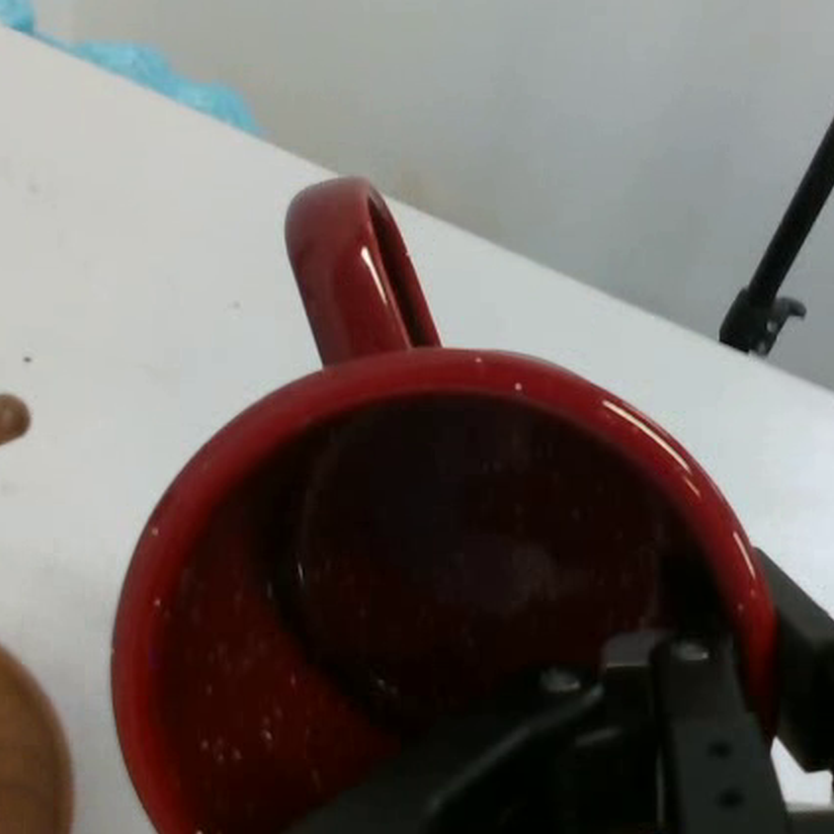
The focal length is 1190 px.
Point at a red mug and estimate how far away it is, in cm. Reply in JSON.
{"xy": [429, 522], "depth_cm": 22.2}
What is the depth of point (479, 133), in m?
1.021
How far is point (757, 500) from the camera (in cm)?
52.6
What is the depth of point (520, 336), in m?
0.554
